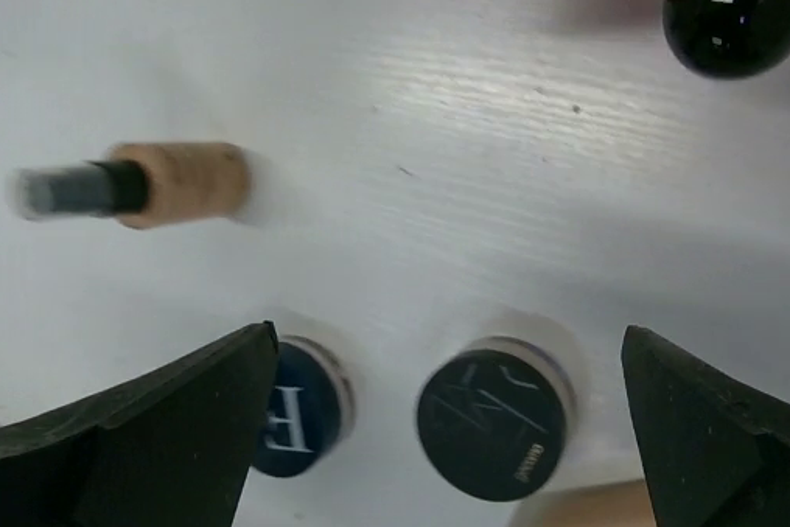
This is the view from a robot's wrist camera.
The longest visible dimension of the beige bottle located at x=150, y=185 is 0.10 m.
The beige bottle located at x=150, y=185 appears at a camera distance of 0.24 m.
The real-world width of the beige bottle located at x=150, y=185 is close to 0.03 m.
